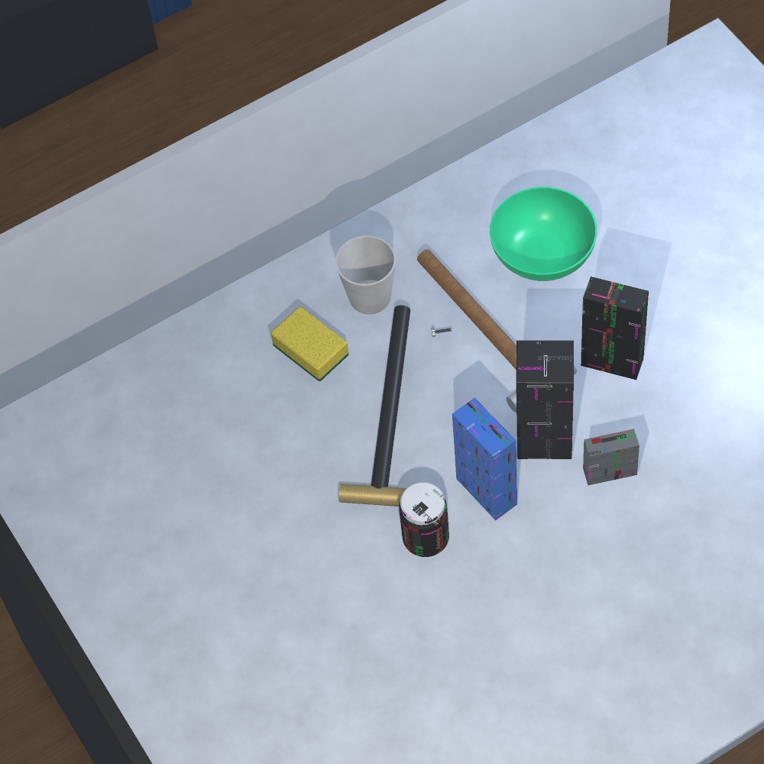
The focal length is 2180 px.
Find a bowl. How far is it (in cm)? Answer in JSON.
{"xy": [543, 233], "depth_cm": 334.9}
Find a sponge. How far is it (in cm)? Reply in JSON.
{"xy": [309, 343], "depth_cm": 323.3}
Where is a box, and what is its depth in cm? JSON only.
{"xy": [485, 458], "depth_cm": 297.4}
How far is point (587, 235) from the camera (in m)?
3.31
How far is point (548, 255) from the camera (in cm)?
332.7
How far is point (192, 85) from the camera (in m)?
4.48
